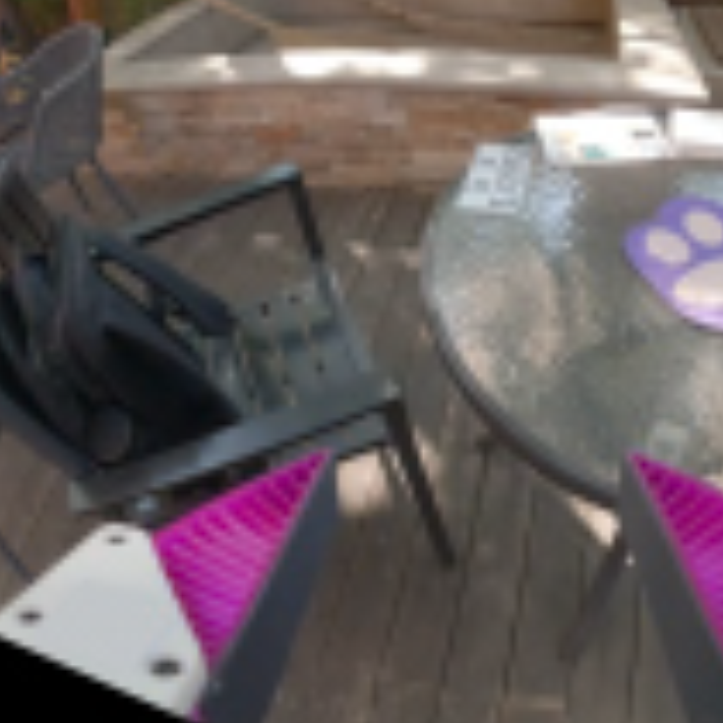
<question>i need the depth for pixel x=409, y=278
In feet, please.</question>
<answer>The camera is 5.9 feet from pixel x=409, y=278.</answer>
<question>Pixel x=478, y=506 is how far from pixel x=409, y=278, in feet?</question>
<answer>I get 2.5 feet.</answer>
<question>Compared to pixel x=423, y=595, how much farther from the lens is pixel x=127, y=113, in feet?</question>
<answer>3.6 feet more distance.</answer>
